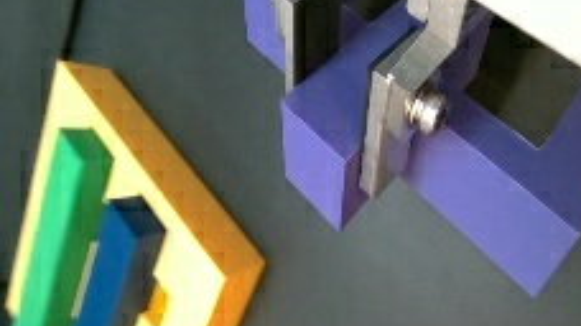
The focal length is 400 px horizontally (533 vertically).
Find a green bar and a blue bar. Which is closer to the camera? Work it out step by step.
Green bar: pixel (70, 222), depth ≈ 32.9 cm
Blue bar: pixel (121, 283), depth ≈ 29.9 cm
Depths: 29.9 < 32.9
Closer to the camera: blue bar
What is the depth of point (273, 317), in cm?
33.6
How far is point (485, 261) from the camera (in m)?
0.253
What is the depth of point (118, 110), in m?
0.358
